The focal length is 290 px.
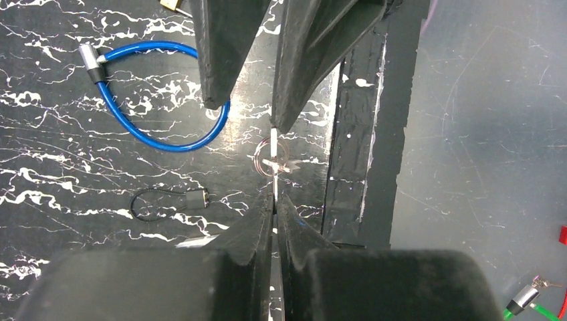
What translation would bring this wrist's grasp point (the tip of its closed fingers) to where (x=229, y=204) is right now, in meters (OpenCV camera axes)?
(-0.082, 0.054, 0.352)

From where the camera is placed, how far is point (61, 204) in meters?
0.501

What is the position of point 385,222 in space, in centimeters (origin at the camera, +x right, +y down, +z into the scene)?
(18.7, 10.3, 50.3)

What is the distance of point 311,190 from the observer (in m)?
0.499

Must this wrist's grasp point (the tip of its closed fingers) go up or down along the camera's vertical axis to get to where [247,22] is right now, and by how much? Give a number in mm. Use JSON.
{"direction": "up", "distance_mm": 91}

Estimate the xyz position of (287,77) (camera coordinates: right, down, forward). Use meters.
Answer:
(0.004, -0.035, 0.118)

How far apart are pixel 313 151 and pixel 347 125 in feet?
0.237

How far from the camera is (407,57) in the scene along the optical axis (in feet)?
1.567

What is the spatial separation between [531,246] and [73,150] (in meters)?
0.820

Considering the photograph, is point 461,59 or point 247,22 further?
point 461,59

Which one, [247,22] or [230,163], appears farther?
[230,163]

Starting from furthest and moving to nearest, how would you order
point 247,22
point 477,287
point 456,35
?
point 456,35 → point 247,22 → point 477,287

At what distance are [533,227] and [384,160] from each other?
295 mm

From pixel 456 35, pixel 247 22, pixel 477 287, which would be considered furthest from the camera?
pixel 456 35

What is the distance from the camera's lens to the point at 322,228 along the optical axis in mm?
508

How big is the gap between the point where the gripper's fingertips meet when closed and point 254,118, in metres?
0.353

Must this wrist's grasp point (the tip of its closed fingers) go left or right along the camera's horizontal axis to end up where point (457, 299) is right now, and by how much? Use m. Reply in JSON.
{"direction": "right", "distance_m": 0.021}

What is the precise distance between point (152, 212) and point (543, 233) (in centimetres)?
69.0

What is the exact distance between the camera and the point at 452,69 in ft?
1.572

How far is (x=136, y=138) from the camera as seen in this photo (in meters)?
0.491

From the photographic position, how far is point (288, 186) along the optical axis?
498 millimetres

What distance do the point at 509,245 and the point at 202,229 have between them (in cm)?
54.4

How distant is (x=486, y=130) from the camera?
0.489m

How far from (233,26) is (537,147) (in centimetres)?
58.6

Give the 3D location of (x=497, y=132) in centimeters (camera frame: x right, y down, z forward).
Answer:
(37.6, -5.2, 48.9)

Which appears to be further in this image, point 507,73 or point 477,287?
point 507,73

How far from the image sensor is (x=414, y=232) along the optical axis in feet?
1.657
